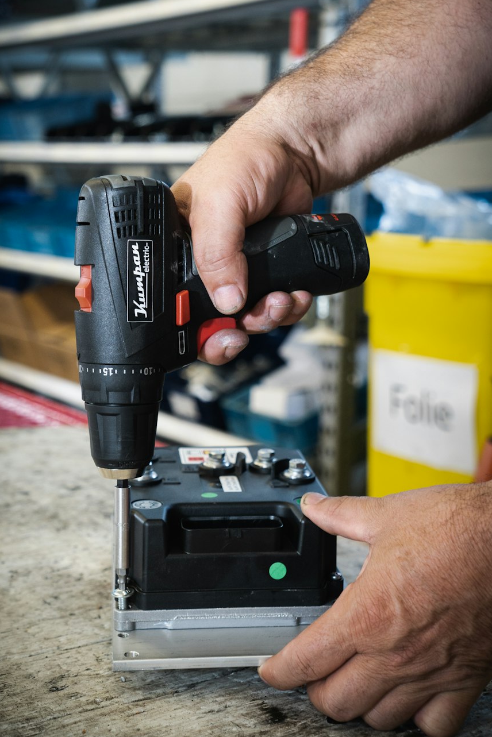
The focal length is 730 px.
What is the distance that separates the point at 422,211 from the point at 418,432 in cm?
51

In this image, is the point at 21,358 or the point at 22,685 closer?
the point at 22,685

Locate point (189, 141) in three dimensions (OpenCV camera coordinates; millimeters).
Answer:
(-161, -646, 2063)

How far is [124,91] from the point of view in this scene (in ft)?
9.90

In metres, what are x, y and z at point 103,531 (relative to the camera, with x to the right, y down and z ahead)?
(-0.18, 0.21, 0.95)

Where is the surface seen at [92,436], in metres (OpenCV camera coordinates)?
(-0.13, 0.06, 0.64)

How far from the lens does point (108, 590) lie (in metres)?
0.80

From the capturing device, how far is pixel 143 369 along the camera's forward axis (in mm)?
642

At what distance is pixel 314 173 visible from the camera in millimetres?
890

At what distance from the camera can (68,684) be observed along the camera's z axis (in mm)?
627

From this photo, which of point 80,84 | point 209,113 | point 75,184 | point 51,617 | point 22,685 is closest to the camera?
point 22,685

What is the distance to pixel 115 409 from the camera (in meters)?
0.63

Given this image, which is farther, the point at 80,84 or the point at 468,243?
the point at 80,84

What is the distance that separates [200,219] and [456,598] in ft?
1.37

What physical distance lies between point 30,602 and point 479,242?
1161 millimetres

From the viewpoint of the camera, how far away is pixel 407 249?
1.59 meters

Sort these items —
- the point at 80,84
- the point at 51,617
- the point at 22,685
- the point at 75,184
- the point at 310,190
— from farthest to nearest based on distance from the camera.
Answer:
1. the point at 80,84
2. the point at 75,184
3. the point at 310,190
4. the point at 51,617
5. the point at 22,685

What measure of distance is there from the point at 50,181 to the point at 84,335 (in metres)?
3.75

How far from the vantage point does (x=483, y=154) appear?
2591 millimetres

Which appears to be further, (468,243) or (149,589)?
(468,243)

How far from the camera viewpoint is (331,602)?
67 cm

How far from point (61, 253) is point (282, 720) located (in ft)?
6.95

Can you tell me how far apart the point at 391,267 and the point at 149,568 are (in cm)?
114
